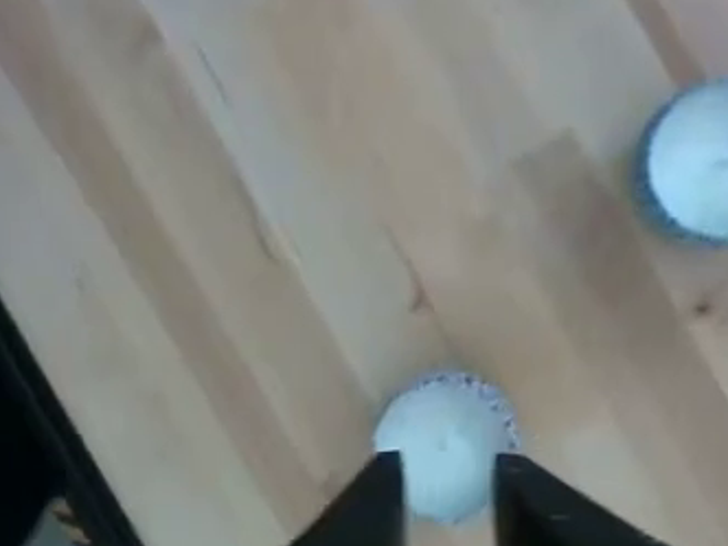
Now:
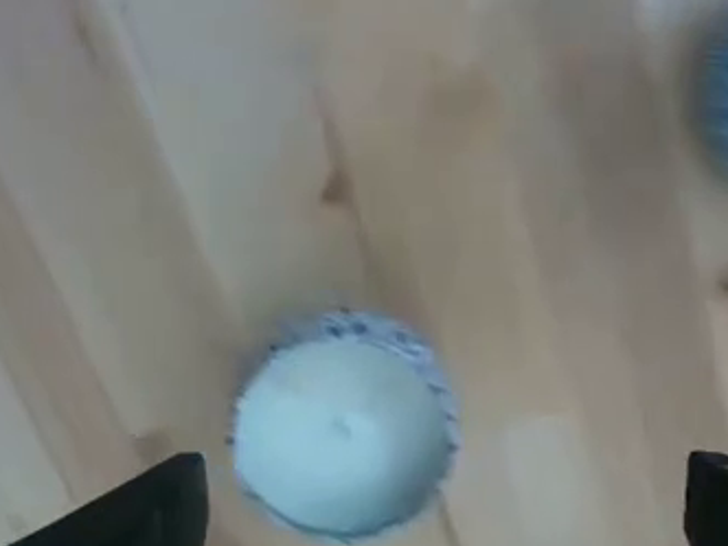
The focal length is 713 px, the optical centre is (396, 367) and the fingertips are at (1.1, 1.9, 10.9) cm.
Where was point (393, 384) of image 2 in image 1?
[470, 412]
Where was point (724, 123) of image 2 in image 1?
[645, 208]
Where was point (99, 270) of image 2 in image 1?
[283, 374]
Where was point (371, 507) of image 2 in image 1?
[471, 496]
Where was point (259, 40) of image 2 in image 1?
[359, 225]
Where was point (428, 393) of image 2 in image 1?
[493, 413]
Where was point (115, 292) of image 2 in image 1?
[293, 385]
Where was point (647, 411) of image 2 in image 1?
[664, 405]
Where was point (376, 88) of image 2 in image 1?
[432, 238]
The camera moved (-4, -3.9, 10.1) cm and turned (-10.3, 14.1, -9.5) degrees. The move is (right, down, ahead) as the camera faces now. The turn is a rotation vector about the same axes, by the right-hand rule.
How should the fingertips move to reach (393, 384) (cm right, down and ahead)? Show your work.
Same point in image 1: (470, 412)
Lens distortion: small
Without the rotation = (470, 412) rotated by (10.3, -14.1, 9.5) degrees = (296, 280)
Disparity in y = 280 - 384 = -104 px
Pixels from centre = 280 - 367 = -87 px
Depth = (focal length × move down - pixels from centre × move ahead) / disparity = (713 × (-3.9) - (-87) × 10.1) / (-104) = (-2780.7 - (-878.7)) / (-104) = -1902 / (-104) = 18.3 cm
Right of the camera = (x - centre x) × depth / focal length = (393 - 396) × 18.3 / 713 = -0.1 cm
Down from the camera = (y - centre y) × depth / focal length = (384 - 367) × 18.3 / 713 = 0.4 cm
From the fingertips = (right, down, depth) - fingertips = (-0.1, 0.4, 18.3) - (1.1, 1.9, 10.9) = (-1.2, -1.5, 7.4) cm
Is that point where the fingertips would close? no
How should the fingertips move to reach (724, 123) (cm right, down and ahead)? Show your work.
Same point in image 1: (645, 208)
Lens distortion: small
Without the rotation = (645, 208) rotated by (10.3, -14.1, 9.5) degrees = (501, 110)
Disparity in x = 501 - 724 = -223 px
Pixels from centre = 501 - 396 = 105 px
Depth = (focal length × move right - pixels from centre × move ahead) / disparity = (713 × (-4) - 105 × 10.1) / (-223) = (-2852 - 1060.5) / (-223) = -3912.5 / (-223) = 17.5 cm
Right of the camera = (x - centre x) × depth / focal length = (724 - 396) × 17.5 / 713 = 8.1 cm
Down from the camera = (y - centre y) × depth / focal length = (123 - 367) × 17.5 / 713 = -6.0 cm
From the fingertips = (right, down, depth) - fingertips = (8.1, -6.0, 17.5) - (1.1, 1.9, 10.9) = (7.0, -7.9, 6.6) cm
Is that point where the fingertips would close? no
